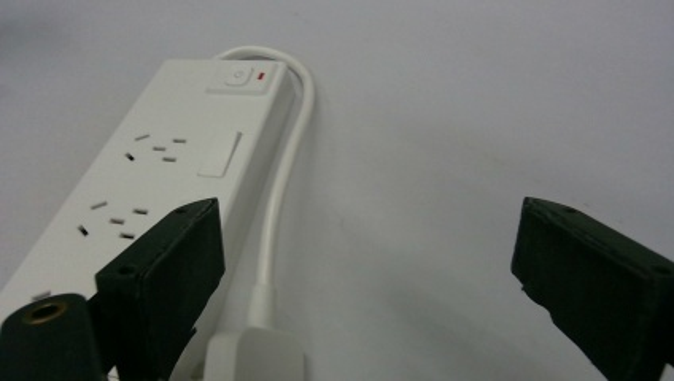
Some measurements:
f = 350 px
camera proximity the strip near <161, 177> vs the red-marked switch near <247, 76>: The strip
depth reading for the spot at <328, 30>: 273 millimetres
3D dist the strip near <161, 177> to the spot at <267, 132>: 59 millimetres
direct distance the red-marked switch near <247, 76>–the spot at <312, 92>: 40 millimetres
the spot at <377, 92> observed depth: 226 millimetres
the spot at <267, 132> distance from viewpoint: 192 millimetres
